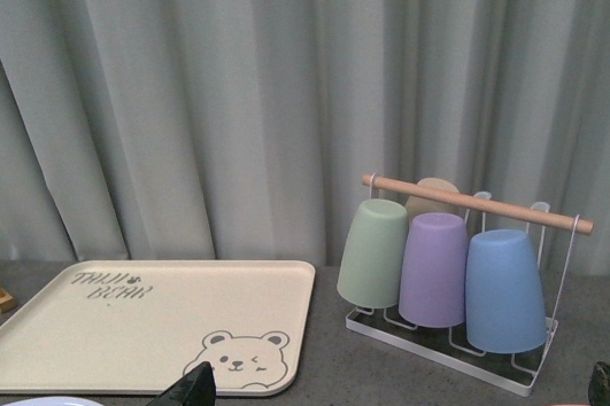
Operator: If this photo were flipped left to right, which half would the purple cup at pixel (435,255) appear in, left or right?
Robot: left
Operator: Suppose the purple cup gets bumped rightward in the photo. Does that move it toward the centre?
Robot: no
